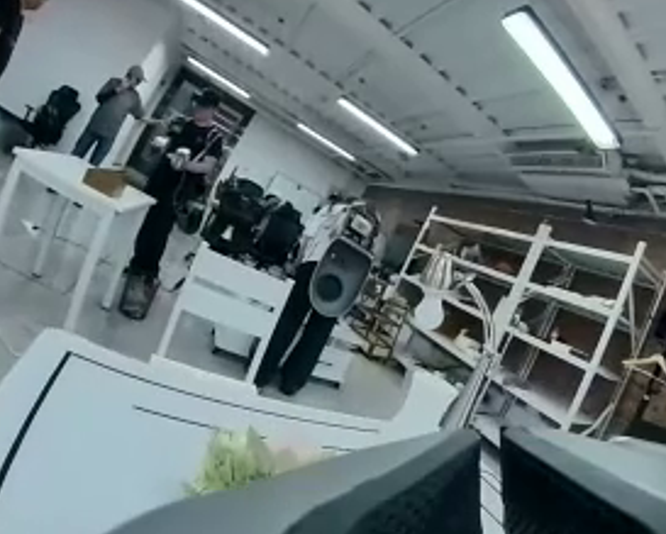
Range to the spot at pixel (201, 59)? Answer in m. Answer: 5.211 metres.
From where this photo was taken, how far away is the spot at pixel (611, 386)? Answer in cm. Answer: 227.7 centimetres.
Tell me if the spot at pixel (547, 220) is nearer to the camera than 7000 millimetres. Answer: Yes.
